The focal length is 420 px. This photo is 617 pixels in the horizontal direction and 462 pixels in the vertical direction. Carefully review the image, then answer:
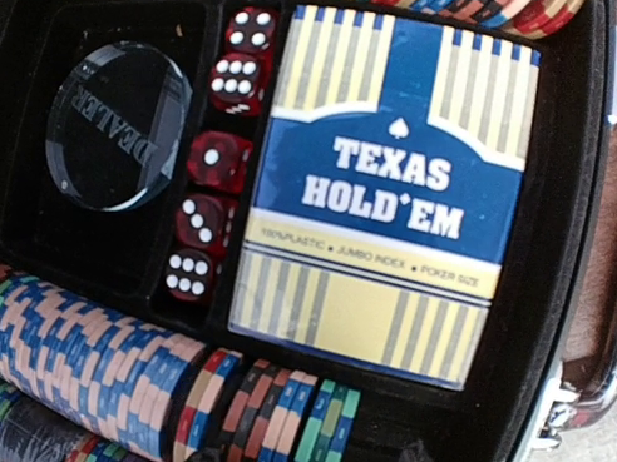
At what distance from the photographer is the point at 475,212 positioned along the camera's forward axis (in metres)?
0.10

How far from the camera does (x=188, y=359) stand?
10.3 centimetres

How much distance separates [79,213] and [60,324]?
0.171ft

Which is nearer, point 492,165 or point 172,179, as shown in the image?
point 492,165

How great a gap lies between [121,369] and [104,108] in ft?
0.29

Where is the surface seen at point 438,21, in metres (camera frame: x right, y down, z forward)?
(0.034, -0.055, 0.098)

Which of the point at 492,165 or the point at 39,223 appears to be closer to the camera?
the point at 492,165

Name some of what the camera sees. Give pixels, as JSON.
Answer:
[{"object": "clear dealer disc", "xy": [119, 127]}]

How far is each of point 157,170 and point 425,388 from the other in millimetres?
102

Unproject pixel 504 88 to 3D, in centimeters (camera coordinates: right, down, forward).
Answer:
(4.8, -3.6, 9.3)

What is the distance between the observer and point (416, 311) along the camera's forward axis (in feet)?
0.33

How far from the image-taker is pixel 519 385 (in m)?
0.08

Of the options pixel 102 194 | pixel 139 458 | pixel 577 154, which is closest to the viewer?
pixel 577 154

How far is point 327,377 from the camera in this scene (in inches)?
4.18

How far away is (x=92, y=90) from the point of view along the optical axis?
0.440ft

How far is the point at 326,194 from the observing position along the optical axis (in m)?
0.10

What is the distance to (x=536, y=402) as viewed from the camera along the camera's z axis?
0.283 ft
